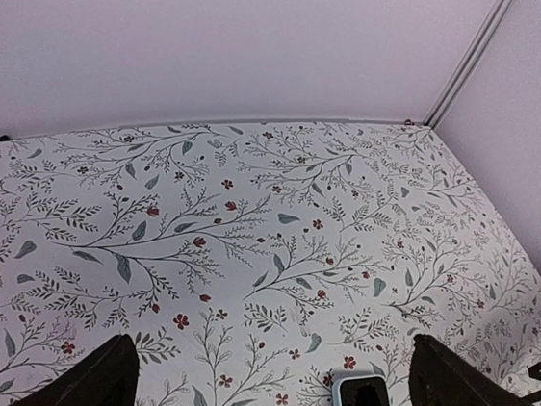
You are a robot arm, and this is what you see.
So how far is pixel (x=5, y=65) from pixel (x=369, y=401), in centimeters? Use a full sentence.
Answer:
The segment joining pixel (x=5, y=65) and pixel (x=369, y=401) has a length of 63.5 centimeters.
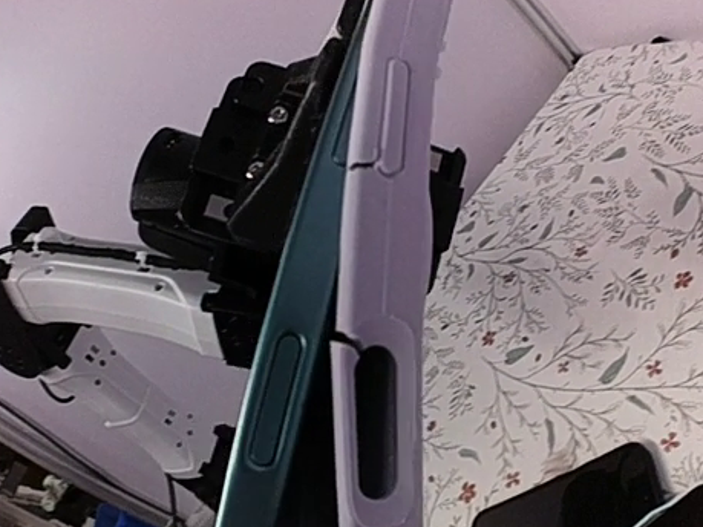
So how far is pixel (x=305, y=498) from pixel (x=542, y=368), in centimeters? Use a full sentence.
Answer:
The segment joining pixel (x=305, y=498) and pixel (x=542, y=368) has a length of 39.1 centimeters.
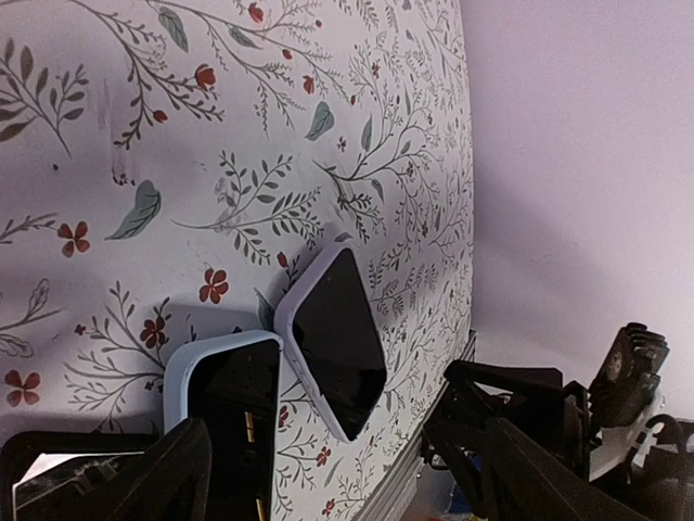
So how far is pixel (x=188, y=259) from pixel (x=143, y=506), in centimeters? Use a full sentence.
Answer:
The segment joining pixel (x=188, y=259) and pixel (x=143, y=506) has a length of 10.3 centimeters.
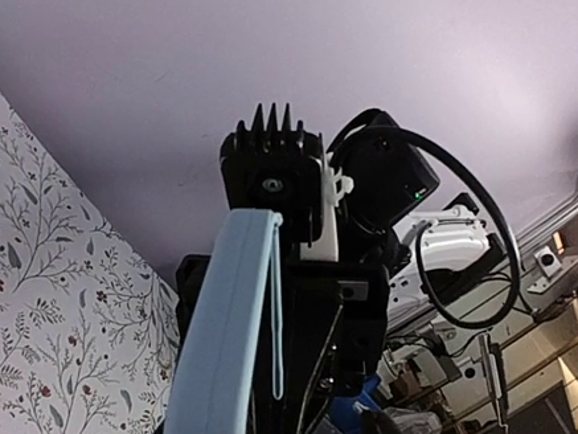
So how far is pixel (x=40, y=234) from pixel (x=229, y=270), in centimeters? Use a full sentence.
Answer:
The segment joining pixel (x=40, y=234) and pixel (x=229, y=270) has a length of 49.3 centimeters.
